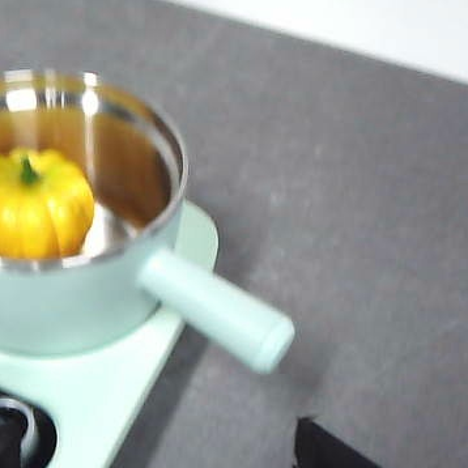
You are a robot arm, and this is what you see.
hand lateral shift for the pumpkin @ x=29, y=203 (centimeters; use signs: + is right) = -7.4
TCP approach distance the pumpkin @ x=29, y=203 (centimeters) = 23.8
